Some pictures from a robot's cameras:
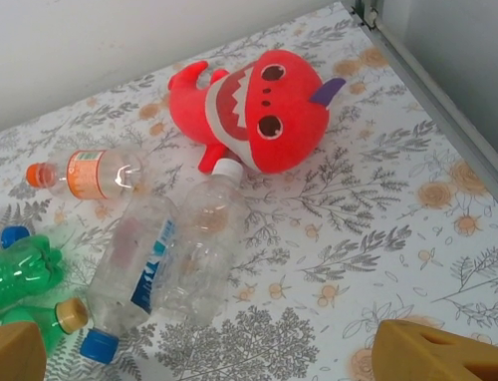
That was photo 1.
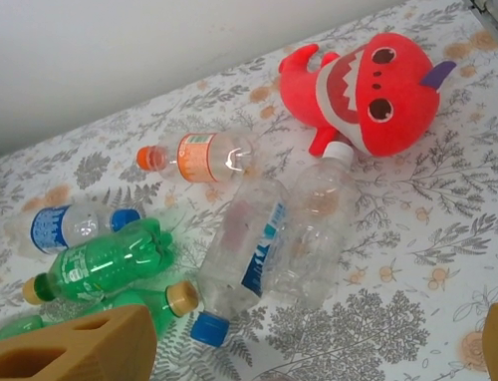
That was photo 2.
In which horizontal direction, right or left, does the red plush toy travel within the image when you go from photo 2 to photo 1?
left

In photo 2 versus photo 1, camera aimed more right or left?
left

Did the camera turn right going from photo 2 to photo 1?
yes

